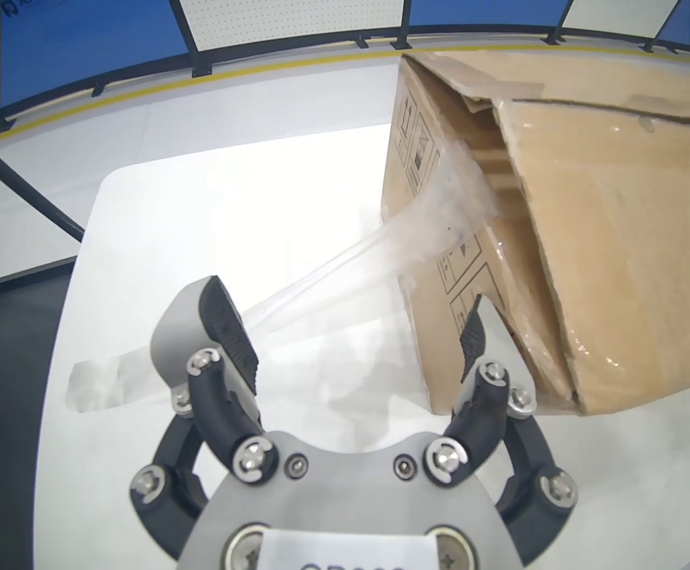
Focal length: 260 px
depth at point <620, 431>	20.6 centimetres
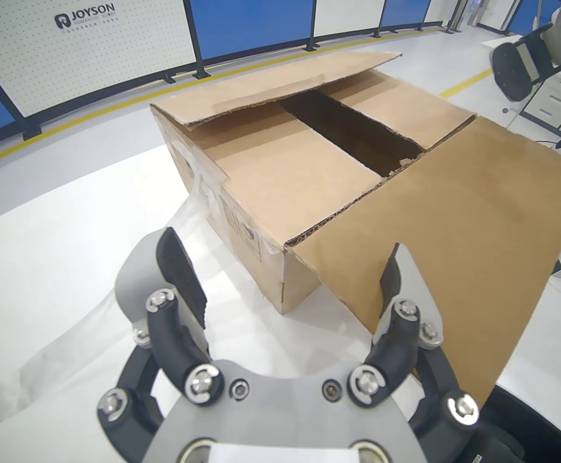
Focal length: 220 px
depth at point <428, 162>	18.5 centimetres
